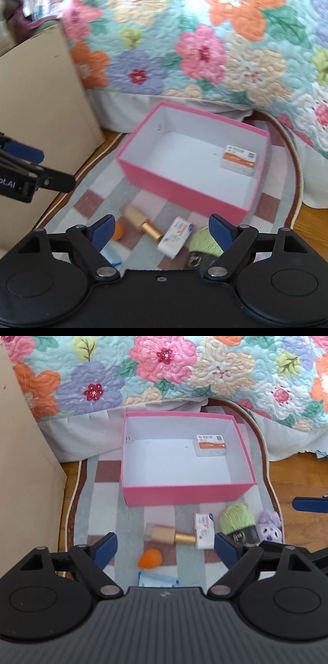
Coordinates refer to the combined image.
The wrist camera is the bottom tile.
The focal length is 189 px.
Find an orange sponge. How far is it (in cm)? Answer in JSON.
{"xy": [150, 558], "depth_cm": 35.6}
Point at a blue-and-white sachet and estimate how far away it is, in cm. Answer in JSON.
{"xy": [157, 580], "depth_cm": 35.2}
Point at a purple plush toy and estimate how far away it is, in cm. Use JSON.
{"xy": [270, 525], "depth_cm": 40.6}
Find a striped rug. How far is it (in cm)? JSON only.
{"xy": [101, 497], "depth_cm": 44.0}
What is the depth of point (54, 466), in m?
0.378
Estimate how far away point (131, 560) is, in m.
0.380
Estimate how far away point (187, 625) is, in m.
0.044
